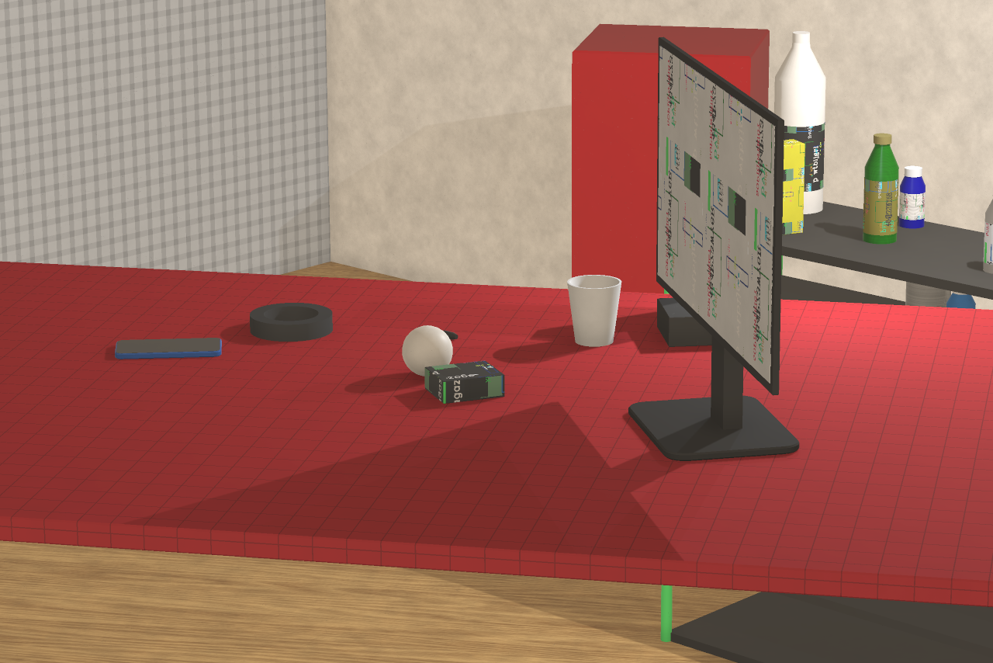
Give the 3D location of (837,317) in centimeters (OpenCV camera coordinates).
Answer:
(47.6, -1.9, 442.3)

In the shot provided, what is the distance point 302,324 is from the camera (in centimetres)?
431.8

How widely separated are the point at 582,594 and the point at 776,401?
1.88 m

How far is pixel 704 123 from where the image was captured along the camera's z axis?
12.656ft

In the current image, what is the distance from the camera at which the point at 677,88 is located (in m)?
3.97

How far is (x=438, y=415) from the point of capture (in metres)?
3.99

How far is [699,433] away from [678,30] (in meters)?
2.92

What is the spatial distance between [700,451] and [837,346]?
531mm

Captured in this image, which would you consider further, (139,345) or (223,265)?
(223,265)

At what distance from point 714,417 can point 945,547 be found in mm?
494

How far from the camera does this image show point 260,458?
12.564ft

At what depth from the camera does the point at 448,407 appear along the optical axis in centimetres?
402.7

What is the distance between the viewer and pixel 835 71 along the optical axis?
6988 millimetres

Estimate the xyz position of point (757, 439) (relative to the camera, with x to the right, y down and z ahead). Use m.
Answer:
(0.318, 0.132, 3.858)

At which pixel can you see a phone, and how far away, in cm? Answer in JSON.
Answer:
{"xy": [168, 348], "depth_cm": 426.4}

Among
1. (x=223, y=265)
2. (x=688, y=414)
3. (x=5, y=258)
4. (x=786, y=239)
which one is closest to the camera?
(x=688, y=414)

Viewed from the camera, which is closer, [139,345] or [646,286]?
[139,345]

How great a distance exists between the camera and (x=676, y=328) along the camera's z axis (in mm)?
4279

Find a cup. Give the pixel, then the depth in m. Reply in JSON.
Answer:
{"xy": [594, 308], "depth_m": 4.268}
